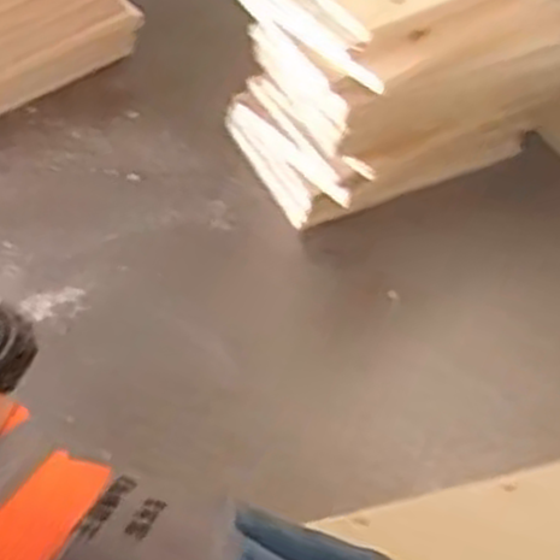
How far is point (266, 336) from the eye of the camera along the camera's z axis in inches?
24.60

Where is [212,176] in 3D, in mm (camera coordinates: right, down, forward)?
(-49, -76, 701)

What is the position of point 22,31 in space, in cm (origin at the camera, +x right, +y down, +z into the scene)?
(-19.4, -18.7, 71.2)

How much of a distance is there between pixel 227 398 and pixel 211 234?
0.12 metres

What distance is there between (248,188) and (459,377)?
19.9 centimetres

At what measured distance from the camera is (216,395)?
596 millimetres

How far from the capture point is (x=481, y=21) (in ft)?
1.92

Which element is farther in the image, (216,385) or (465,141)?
(465,141)

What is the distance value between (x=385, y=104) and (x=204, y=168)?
0.17 metres

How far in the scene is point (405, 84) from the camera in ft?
1.92

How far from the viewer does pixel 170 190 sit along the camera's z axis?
0.69 meters

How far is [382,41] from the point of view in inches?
21.71

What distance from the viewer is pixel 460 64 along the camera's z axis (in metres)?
0.60

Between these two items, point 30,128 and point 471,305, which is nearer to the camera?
point 471,305

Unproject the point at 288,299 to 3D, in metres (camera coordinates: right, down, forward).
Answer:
(0.005, 0.013, 0.642)

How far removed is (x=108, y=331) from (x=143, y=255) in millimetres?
64

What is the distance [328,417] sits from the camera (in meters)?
0.59

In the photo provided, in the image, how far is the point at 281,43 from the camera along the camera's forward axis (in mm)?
603

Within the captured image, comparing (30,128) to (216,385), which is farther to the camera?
(30,128)

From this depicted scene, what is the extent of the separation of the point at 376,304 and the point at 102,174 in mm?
224

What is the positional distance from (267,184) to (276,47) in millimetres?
109

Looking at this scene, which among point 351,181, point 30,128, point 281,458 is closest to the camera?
point 281,458

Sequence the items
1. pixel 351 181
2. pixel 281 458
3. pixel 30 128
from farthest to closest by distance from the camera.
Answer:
pixel 30 128, pixel 351 181, pixel 281 458
